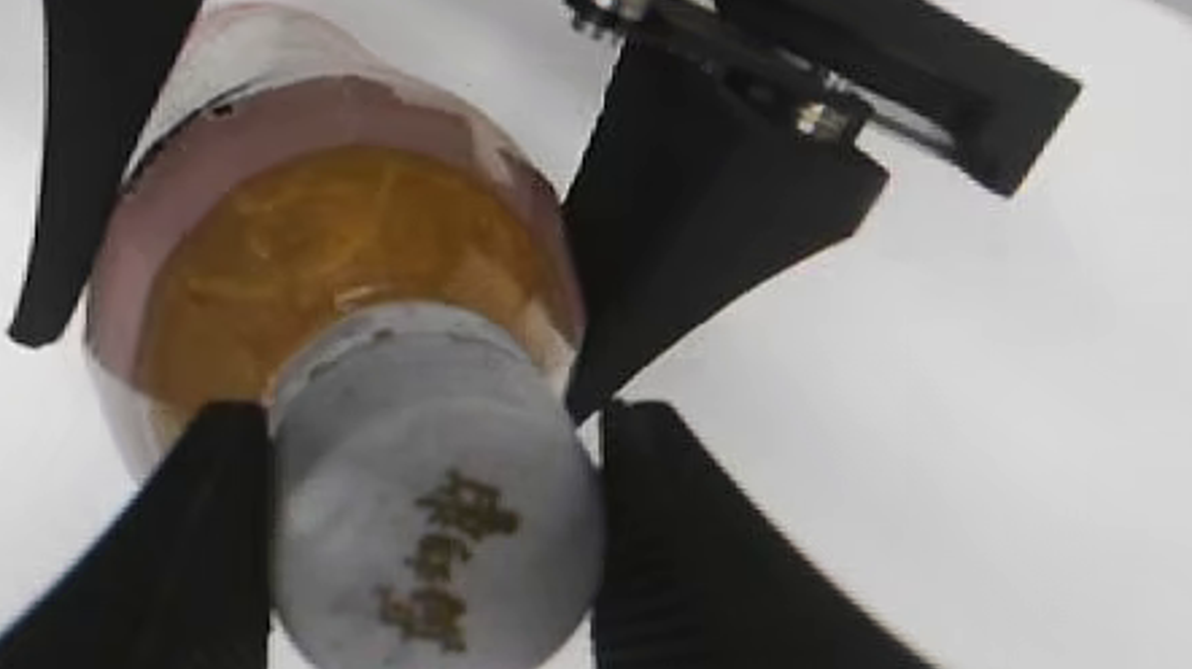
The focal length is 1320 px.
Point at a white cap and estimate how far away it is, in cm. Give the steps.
Pixel: (440, 530)
Endpoints: (279, 505), (600, 505)
Size in the image = 600 − 279 = 321 px
True size ≈ 2.7 cm
Distance = focal length × true size ÷ size in the image = 1320 × 2.7 ÷ 321 = 11.1 cm
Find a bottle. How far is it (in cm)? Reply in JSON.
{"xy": [333, 252], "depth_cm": 14.4}
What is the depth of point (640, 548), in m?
0.101
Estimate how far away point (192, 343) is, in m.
0.146
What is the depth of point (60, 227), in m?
0.162
